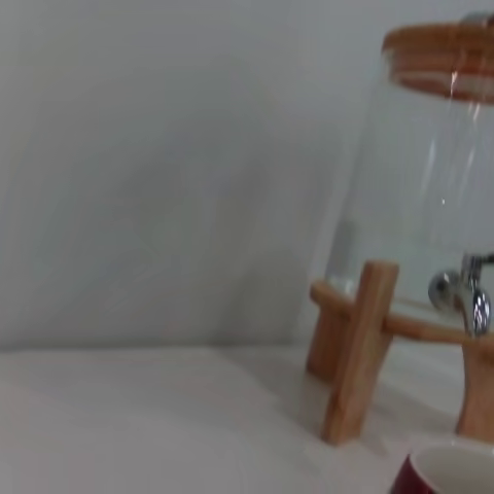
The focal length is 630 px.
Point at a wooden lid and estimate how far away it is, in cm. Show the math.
Pixel: (442, 51)
Edges: (437, 24), (437, 95)
Span in pixels = 95 − 24 = 71 px
Physical span ≈ 5.3 cm
Distance = focal length × physical span ÷ span in pixels = 630 × 5.3 ÷ 71 = 47.0 cm
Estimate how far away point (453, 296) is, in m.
0.437
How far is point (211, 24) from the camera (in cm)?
53.2
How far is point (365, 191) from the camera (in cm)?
52.7
